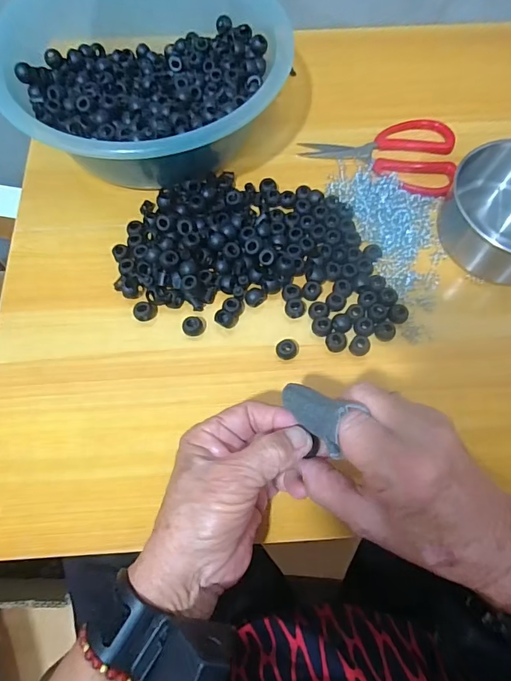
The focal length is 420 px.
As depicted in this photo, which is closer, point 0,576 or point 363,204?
point 363,204

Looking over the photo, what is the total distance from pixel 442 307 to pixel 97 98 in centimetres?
39.0

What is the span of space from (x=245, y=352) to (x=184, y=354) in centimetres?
5.5

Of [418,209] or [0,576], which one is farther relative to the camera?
[0,576]

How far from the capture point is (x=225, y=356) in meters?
0.371

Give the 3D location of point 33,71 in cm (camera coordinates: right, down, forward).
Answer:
(-22.5, -27.1, 43.0)

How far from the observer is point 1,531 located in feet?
1.016

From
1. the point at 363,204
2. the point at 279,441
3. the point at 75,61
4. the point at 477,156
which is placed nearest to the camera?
the point at 279,441

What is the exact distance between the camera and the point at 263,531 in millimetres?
309

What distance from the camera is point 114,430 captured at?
34.2 cm

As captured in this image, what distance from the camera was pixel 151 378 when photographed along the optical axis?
365 mm

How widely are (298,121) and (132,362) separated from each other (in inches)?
13.20

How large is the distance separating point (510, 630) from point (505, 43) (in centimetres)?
65.1

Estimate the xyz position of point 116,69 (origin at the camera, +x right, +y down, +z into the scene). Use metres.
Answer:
(-0.155, -0.300, 0.472)

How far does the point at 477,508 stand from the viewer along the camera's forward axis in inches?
8.68

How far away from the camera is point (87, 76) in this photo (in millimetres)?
457

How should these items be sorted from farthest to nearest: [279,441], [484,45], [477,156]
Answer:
1. [484,45]
2. [477,156]
3. [279,441]

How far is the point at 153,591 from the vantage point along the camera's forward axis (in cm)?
22.6

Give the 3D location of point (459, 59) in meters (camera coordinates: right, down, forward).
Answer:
(0.260, -0.357, 0.546)

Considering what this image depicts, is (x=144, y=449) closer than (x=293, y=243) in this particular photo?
Yes

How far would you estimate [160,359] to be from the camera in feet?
1.219

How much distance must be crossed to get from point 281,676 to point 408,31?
0.714m

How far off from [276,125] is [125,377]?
33.0cm
